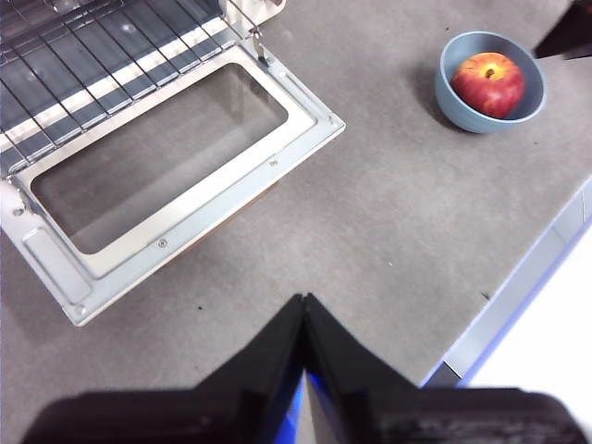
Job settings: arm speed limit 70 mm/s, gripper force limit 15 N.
Checking: how far is the point at (422,229) from my camera right now (inches)? Round it. Don't use digits.
Seventeen inches.
Estimate the camera's range to the table near (388,213). Give it in inches. Round it. Don't use digits.
Seventeen inches.
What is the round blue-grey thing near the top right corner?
It is a bowl with a piece of fruit in it.
hey which is further back, the point at (449,348) or the point at (336,102)
The point at (336,102).
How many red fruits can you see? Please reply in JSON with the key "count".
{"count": 1}
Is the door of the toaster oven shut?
No, it's open.
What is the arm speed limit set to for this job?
70 mm/s
